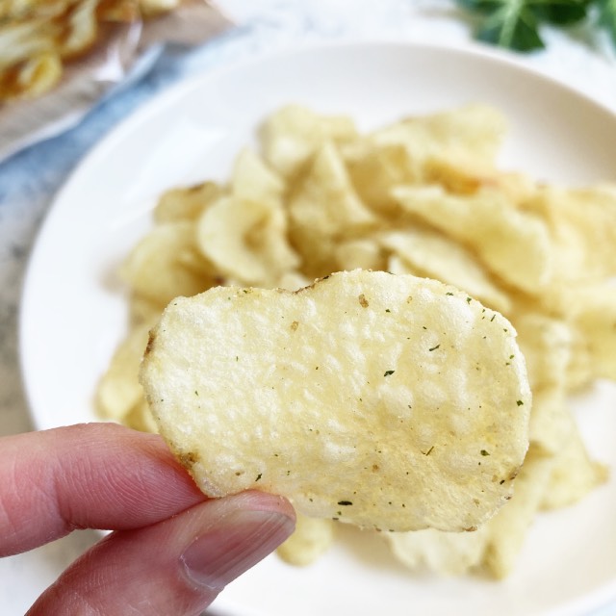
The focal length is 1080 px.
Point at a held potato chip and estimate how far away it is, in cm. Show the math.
Pixel: (346, 397)
Opposite edges: (143, 369), (527, 423)
Apparent span = √((527 − 143)² + (423 − 369)²) = 388 px
Physical span ≈ 5.5 cm
Depth = focal length × physical span / apparent span = 1080 × 5.5 / 388 = 15.3 cm
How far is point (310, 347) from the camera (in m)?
0.15
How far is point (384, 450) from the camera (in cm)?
15.6
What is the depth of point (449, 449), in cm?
15.3
